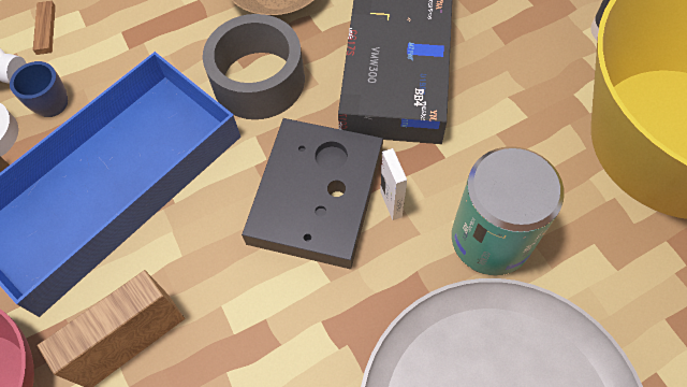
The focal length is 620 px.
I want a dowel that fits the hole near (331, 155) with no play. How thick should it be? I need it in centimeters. 3.1
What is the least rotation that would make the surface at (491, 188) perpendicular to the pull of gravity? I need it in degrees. 0
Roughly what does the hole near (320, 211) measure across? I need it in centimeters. 1.1
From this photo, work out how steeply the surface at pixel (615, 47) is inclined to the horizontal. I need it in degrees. 75
